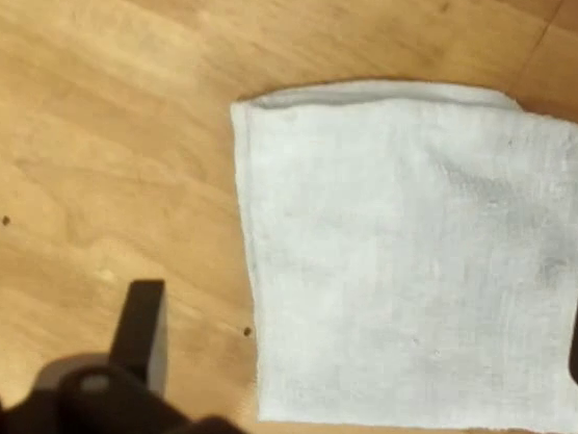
The z-distance from the camera to point (503, 132) is 40.2 cm.
Measured in 3D, the distance from point (304, 307) to point (164, 164) is 11.5 cm.
The depth at point (432, 200) is 41.6 cm.
The distance from point (545, 312) to point (503, 132) is 10.5 cm.
The range from the camera to point (545, 312) is 43.2 cm.
From point (122, 414) to point (432, 200) it is 32.8 cm.
